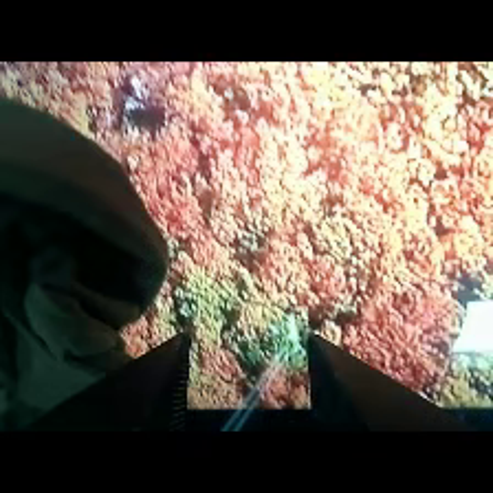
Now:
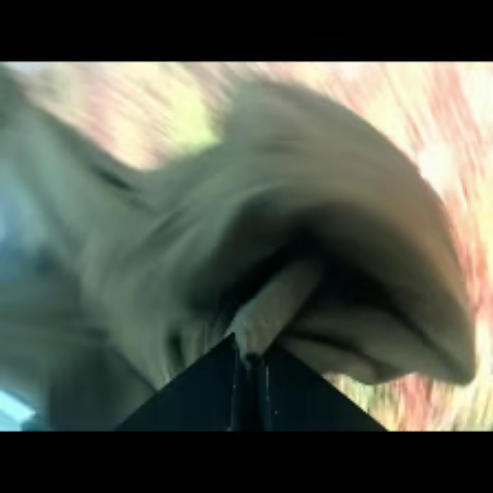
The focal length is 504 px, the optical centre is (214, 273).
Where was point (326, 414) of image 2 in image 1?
on the gripper
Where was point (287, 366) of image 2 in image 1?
on the gripper
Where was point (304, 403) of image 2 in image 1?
on the gripper
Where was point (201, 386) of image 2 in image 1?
on the gripper
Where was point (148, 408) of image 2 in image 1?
on the gripper
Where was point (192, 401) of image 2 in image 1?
on the gripper
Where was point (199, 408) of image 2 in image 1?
on the gripper
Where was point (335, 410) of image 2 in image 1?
on the gripper
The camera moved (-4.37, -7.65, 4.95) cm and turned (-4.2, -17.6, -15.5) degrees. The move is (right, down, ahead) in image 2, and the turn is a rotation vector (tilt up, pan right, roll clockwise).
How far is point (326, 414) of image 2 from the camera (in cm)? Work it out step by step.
Same point in image 1: it moves with the camera, so can't triangulate
Depth: about 10.7 cm
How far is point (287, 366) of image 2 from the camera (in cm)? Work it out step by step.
Same point in image 1: it moves with the camera, so can't triangulate
Depth: about 13.3 cm
